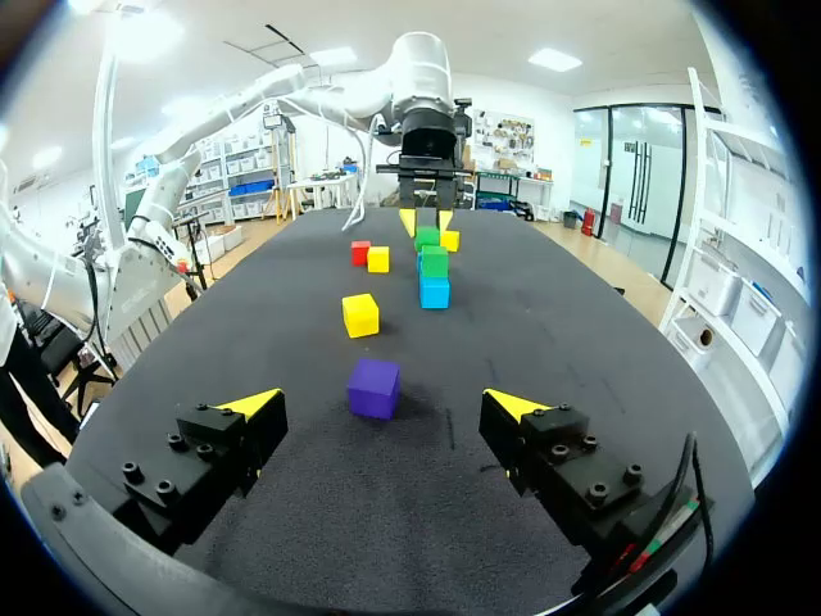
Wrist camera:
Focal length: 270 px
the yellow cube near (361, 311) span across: 0.031 m
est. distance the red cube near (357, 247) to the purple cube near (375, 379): 0.278 m
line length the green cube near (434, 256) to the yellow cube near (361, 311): 0.108 m
